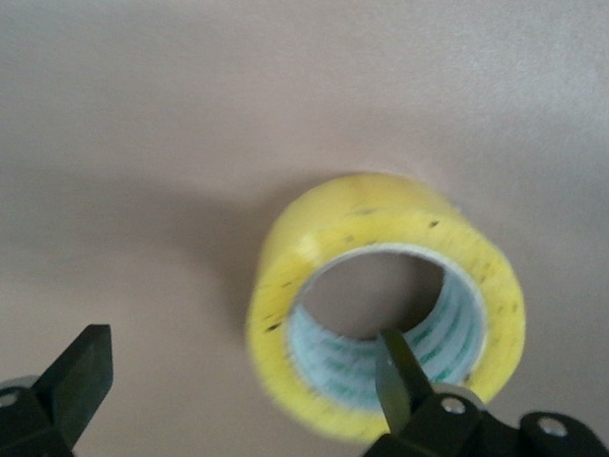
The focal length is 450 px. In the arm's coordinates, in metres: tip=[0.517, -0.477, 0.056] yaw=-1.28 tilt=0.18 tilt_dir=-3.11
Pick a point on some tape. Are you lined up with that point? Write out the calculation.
Tape: pixel (317, 372)
Going straight down, the gripper lands at: (249, 327)
Error right in the image ≈ 0.029 m
Error up in the image ≈ -0.033 m
Image right, in the arm's axes = (cos(yaw), sin(yaw)) = (cos(-1.28), sin(-1.28)) = (0.287, -0.958)
Image up, in the arm's axes = (-sin(yaw), cos(yaw)) = (0.958, 0.287)
Move = error right · image right + error up · image up = 0.029 · (0.287, -0.958) + (-0.033) · (0.958, 0.287) = (-0.023, -0.037) m
Target = tip + move = (0.517, -0.477) + (-0.023, -0.037) = (0.494, -0.514) m
Distance to move = √((-0.023)² + (-0.037)²) = 0.044 m
Lined up (within 0.02 m)? 0.044 ≥ 0.02, so no
